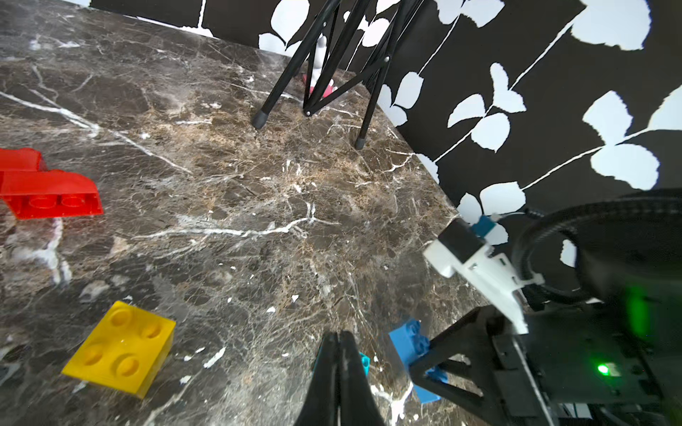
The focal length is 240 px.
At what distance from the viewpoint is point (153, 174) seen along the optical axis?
250 millimetres

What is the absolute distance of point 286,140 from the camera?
0.389 m

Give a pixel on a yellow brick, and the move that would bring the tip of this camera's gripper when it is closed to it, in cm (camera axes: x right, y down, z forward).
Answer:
(120, 348), offset (-10.5, 1.5, 2.2)

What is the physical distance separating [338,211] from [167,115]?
0.819 ft

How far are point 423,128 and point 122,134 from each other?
651 mm

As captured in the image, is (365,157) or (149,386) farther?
(365,157)

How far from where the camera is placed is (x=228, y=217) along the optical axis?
268 millimetres

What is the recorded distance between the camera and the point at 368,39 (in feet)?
2.163

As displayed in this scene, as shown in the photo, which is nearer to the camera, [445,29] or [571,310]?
[571,310]

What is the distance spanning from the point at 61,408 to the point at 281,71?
1.701 feet

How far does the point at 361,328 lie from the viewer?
0.279 meters

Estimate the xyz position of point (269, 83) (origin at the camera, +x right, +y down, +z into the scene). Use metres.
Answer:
(-0.123, -0.216, 0.449)

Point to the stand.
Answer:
(313, 74)

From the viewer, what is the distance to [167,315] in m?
0.196

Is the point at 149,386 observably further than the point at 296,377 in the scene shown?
No

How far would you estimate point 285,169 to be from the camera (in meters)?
0.352

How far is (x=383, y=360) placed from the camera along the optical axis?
27.2 centimetres

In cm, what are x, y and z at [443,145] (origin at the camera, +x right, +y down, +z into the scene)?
(29.4, -15.5, 64.5)

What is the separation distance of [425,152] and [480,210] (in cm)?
20.4
